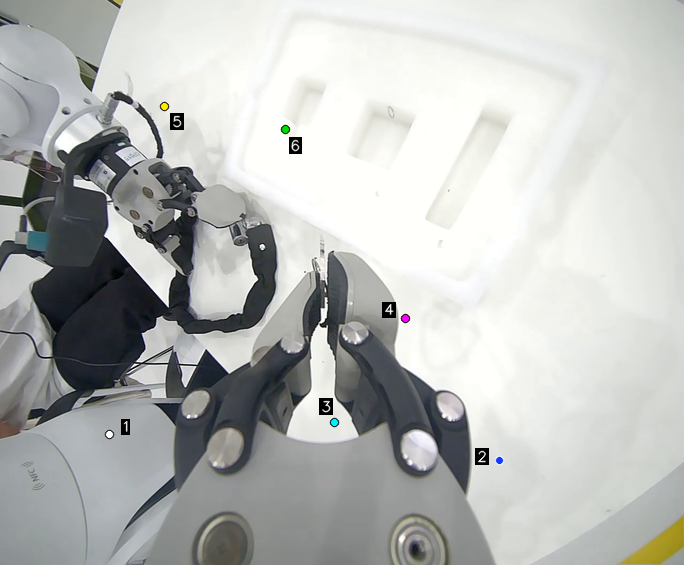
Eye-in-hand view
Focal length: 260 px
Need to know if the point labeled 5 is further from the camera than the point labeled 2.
yes
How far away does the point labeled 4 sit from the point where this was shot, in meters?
It's 0.270 m away.
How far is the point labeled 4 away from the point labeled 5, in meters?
Around 0.472 m.
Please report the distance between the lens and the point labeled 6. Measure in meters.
It's about 0.268 m away.
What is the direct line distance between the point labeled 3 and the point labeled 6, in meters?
Estimated: 0.347 m.
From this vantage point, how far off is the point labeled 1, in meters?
Roughly 0.358 m.
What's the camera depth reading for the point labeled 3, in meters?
It's roughly 0.316 m from the lens.
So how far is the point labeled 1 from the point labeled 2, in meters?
Around 0.516 m, point to point.
